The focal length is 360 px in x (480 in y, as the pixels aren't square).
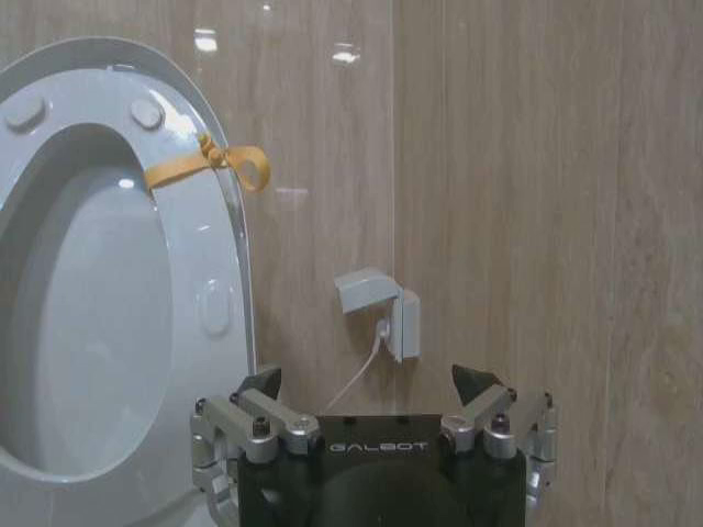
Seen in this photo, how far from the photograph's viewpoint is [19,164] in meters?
0.403

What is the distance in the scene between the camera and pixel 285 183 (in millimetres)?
757

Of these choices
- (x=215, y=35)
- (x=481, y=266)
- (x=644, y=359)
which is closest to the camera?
(x=644, y=359)

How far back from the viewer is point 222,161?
1.442ft

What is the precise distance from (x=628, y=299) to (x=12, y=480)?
0.616 meters

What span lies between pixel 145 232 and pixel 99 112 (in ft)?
0.398

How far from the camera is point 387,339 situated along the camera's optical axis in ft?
2.518

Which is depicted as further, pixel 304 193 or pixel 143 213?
pixel 304 193

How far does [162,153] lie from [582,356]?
1.671 feet

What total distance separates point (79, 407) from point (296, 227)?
0.440 metres

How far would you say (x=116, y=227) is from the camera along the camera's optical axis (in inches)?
17.92

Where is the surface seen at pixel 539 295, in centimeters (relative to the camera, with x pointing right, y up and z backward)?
(22.7, -2.5, -43.5)

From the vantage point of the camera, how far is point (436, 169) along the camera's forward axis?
2.278 ft

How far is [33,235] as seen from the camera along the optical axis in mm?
412

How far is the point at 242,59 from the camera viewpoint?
739 mm

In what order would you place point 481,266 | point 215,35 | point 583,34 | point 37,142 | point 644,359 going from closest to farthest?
point 644,359 → point 583,34 → point 37,142 → point 481,266 → point 215,35

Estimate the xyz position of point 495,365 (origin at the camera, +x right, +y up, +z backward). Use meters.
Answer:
(0.211, -0.108, -0.531)

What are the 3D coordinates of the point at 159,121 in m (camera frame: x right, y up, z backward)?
(-0.242, 0.137, -0.434)

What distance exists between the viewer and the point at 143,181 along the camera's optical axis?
467 millimetres

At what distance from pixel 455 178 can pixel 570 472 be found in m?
0.383

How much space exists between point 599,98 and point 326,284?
545 mm

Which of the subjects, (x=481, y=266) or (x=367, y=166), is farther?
(x=367, y=166)
